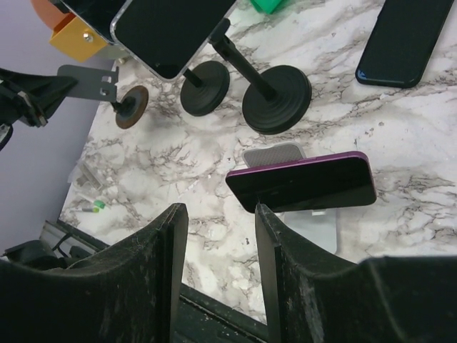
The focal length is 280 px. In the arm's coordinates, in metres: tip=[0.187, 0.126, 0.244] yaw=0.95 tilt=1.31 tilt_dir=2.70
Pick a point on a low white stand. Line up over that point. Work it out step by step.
Low white stand: pixel (303, 227)
Where the gripper would land: (339, 250)
Offset right in the image ≈ -0.037 m
Offset up in the image ≈ 0.030 m
Image right, in the arm's axes = (cos(yaw), sin(yaw)) = (cos(0.95), sin(0.95)) = (0.582, 0.813)
Image up, in the arm's axes = (-sin(yaw), cos(yaw)) = (-0.813, 0.582)
Move = offset right * image right + offset up * image up = -0.037 * (0.582, 0.813) + 0.030 * (-0.813, 0.582) = (-0.046, -0.013) m
Goal = tip + move = (0.187, 0.126) + (-0.046, -0.013) = (0.141, 0.113) m
Length of the move = sqrt((-0.046)^2 + (-0.013)^2) = 0.048 m
Already lined up (within 0.02 m)? 0.048 >= 0.02, so no
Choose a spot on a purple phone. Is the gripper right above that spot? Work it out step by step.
Purple phone: pixel (303, 182)
Where the gripper would land: (339, 250)
Offset right in the image ≈ -0.002 m
Offset up in the image ≈ 0.058 m
Image right, in the arm's axes = (cos(yaw), sin(yaw)) = (cos(0.95), sin(0.95)) = (0.582, 0.813)
Image up, in the arm's axes = (-sin(yaw), cos(yaw)) = (-0.813, 0.582)
Move = offset right * image right + offset up * image up = -0.002 * (0.582, 0.813) + 0.058 * (-0.813, 0.582) = (-0.048, 0.032) m
Goal = tip + move = (0.187, 0.126) + (-0.048, 0.032) = (0.139, 0.158) m
Length of the move = sqrt((-0.048)^2 + 0.032^2) = 0.058 m
Lined up (within 0.02 m)? 0.058 >= 0.02, so no
